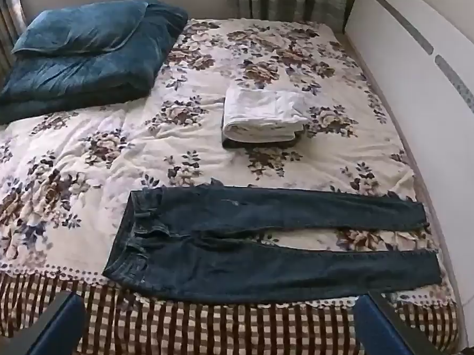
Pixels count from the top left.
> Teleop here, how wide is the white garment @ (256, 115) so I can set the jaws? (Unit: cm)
It's about 27.5cm across.
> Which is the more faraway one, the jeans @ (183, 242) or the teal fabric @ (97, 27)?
The teal fabric, by depth.
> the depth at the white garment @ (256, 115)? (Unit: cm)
I'd say 100.1cm.
